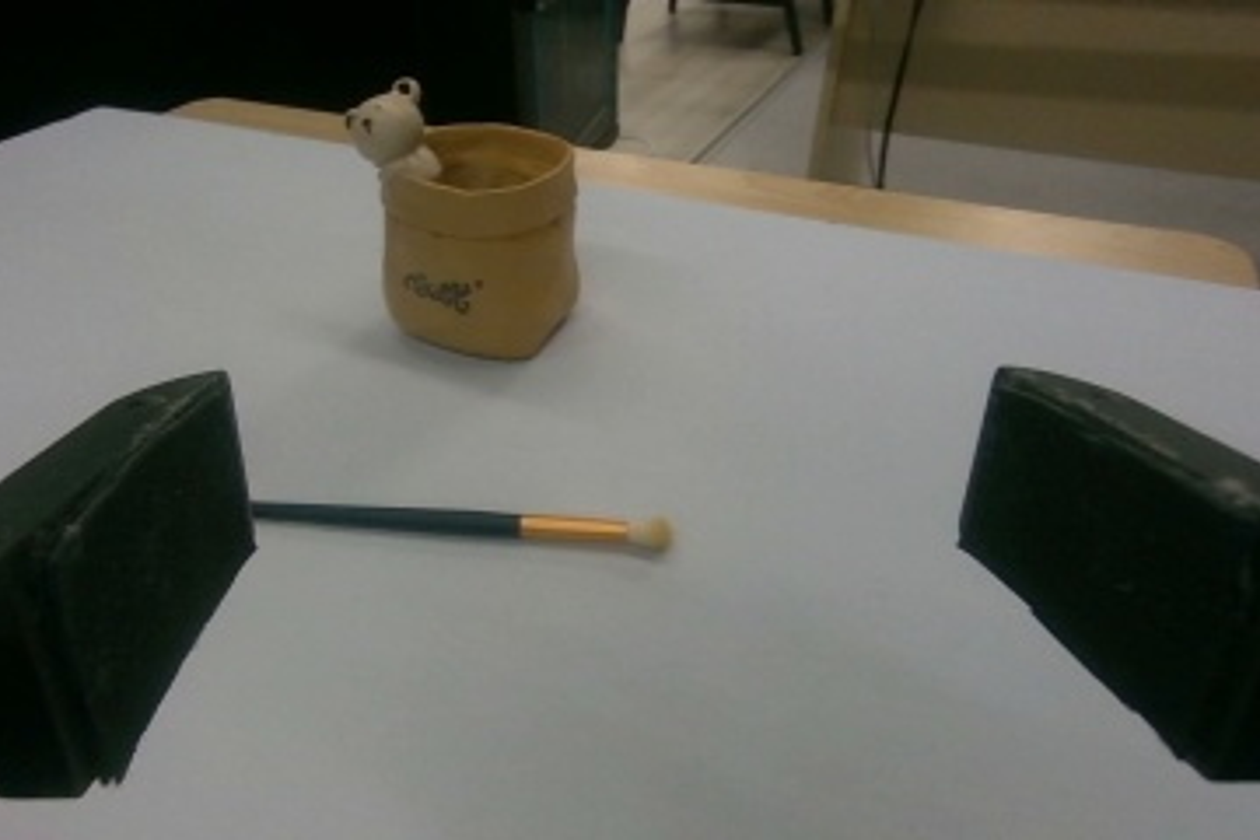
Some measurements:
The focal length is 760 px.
Give me the width of the pot seen at (481, 246), please. I need it in cm. Roughly is fine.

8 centimetres.

Estimate the distance from the camera to the pot seen at (481, 246). I need it in cm. Roughly is fine.

29 centimetres.

